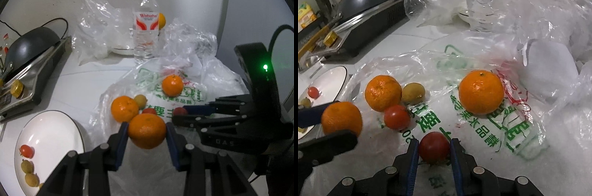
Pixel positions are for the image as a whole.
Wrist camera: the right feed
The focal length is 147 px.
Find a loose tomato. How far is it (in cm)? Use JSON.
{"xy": [396, 116], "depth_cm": 14.1}
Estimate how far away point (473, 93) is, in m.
0.128
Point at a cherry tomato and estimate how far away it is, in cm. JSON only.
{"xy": [434, 147], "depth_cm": 11.1}
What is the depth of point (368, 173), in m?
0.130
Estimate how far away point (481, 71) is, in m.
0.131
